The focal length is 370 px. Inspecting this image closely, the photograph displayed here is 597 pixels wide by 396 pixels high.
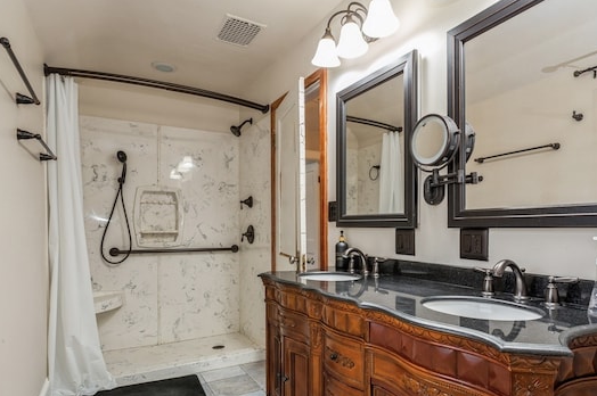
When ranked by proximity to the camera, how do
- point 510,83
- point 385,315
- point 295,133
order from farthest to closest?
point 295,133 > point 510,83 > point 385,315

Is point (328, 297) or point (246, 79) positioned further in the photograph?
point (246, 79)

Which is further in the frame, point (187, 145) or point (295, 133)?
point (187, 145)

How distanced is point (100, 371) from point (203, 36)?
8.11ft

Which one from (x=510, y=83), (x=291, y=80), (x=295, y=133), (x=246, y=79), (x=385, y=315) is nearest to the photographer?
(x=385, y=315)

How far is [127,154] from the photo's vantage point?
11.4 ft

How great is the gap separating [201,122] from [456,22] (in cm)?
281

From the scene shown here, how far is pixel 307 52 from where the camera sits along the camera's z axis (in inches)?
104

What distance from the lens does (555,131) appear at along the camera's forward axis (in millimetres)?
1157

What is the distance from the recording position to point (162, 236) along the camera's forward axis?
3.61 metres

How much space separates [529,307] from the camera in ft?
3.45

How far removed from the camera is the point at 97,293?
3.31 m

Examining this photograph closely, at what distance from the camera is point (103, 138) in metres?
3.42

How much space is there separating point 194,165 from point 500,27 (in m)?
3.00

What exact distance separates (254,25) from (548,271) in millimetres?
2275

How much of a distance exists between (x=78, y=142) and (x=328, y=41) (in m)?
1.98

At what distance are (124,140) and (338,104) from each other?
2.22 meters

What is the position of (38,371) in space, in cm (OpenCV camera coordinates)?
(-152, 102, 226)

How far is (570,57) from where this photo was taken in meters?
1.13

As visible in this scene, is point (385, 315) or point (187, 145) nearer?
point (385, 315)

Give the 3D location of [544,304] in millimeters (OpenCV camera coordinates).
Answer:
(741, 322, 1069)

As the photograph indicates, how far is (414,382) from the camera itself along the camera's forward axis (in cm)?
99

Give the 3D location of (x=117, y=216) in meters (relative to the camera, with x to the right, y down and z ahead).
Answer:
(-1.62, 0.17, 3.45)
